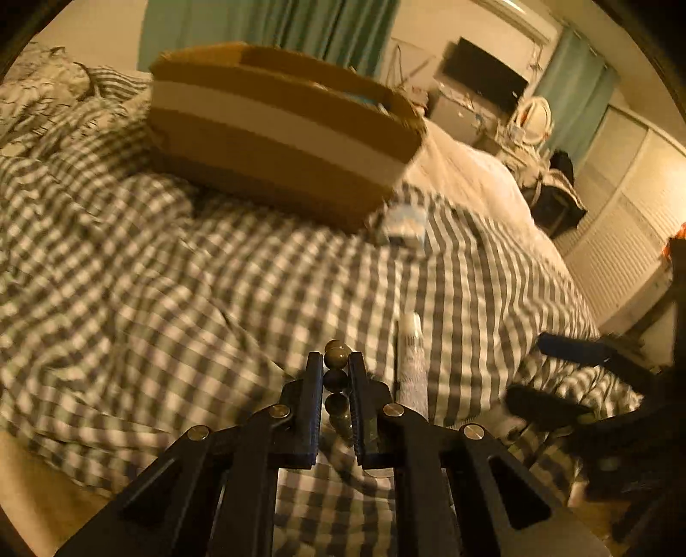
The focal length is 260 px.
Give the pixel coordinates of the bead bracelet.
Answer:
(335, 381)

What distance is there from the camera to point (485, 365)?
195mm

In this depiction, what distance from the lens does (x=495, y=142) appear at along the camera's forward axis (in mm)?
1605

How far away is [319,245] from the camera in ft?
0.850

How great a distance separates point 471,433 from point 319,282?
17.4cm

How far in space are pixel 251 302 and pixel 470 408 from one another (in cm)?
19.2

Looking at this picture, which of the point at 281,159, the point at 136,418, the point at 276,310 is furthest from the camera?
the point at 281,159

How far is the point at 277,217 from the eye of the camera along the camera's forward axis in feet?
0.867

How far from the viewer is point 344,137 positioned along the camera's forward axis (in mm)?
198

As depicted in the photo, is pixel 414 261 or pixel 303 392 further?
pixel 414 261

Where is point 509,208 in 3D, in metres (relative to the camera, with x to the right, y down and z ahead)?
(0.386, -0.185, 0.465)

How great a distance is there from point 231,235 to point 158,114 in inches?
6.00

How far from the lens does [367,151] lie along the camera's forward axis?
209 millimetres

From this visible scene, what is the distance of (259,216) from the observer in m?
0.259

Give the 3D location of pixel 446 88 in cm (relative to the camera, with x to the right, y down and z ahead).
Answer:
(96.2, -174.1, 158.4)

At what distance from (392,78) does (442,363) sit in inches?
94.54

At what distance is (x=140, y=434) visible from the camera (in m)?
0.098

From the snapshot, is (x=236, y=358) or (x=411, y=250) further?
(x=411, y=250)
